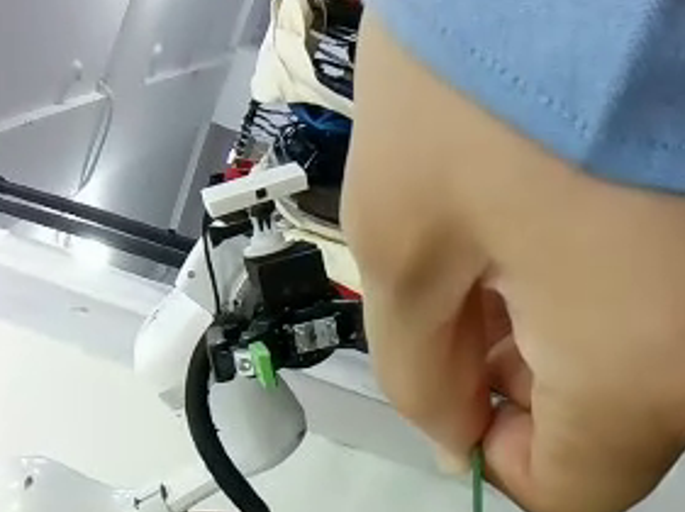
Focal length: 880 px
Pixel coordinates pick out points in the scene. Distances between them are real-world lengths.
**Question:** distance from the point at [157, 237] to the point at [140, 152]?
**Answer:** ~3.03 m

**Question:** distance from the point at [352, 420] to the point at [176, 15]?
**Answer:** ~3.58 m

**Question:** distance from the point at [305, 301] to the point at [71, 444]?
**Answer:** ~1.42 m

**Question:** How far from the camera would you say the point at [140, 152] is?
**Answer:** ~5.05 m

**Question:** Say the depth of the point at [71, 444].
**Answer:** ~1.87 m

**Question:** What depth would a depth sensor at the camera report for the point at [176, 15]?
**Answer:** ~4.89 m

